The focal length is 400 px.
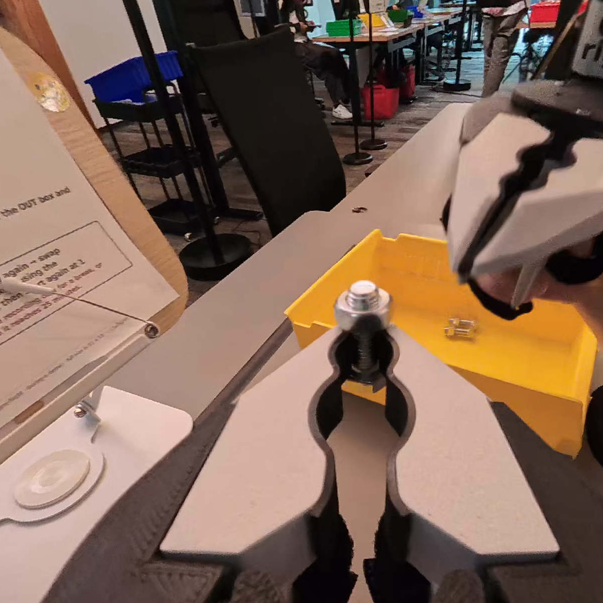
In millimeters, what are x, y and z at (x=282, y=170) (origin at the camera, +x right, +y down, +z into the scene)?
(-28, -304, 1052)

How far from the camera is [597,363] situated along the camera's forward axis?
1.327 ft

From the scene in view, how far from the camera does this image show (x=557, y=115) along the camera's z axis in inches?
6.74

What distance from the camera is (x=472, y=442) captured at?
0.075 meters

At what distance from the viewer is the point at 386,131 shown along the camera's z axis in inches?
164.43

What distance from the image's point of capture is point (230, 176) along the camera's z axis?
354.2cm

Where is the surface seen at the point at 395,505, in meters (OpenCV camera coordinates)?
(0.017, 0.036, 0.065)

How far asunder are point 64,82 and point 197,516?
318.1 centimetres

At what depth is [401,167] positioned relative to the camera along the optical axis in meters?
1.167

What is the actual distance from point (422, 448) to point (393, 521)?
1.6cm

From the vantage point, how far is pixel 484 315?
50.1 cm

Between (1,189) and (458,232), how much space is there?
31.0cm

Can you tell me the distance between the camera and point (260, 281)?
68.5 cm

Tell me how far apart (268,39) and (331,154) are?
311 mm

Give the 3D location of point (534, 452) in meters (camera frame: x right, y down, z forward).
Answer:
(0.047, 0.030, 0.071)

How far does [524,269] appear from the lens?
146mm
